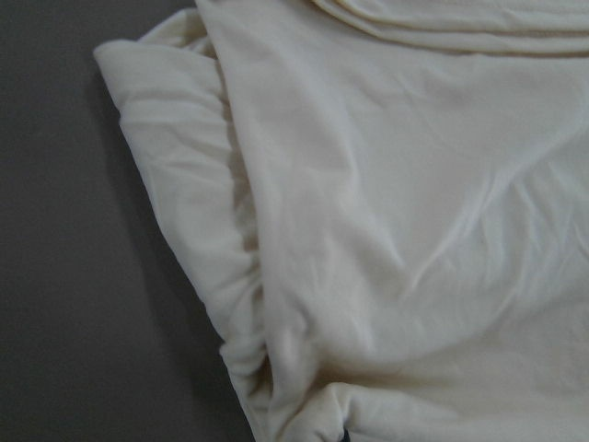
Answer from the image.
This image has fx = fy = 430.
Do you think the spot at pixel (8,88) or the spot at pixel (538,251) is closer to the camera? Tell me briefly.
The spot at pixel (8,88), by the look of it.
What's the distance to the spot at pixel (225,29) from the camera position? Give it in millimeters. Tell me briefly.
185 mm or so.
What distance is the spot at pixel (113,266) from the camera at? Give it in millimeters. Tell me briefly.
170 mm.
